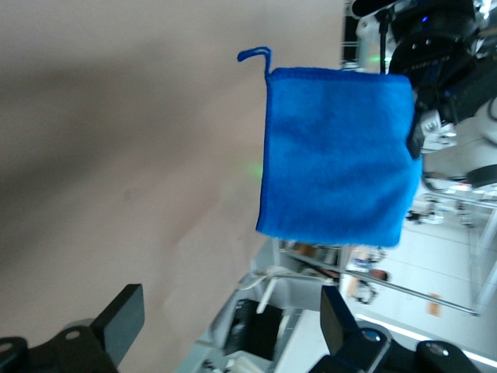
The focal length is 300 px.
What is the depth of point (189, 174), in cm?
65.0
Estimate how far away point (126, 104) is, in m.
0.482
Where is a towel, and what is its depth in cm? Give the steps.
Location: (342, 175)
Edge pixels: (264, 153), (407, 137)
Size in the image = √((407 − 264)² + (153 − 137)²) = 144 px
Actual size ≈ 12.9 cm
Distance from the camera = focal length × actual size / size in the image = 300 × 12.9 / 144 = 26.9 cm
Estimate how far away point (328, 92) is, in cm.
26.7
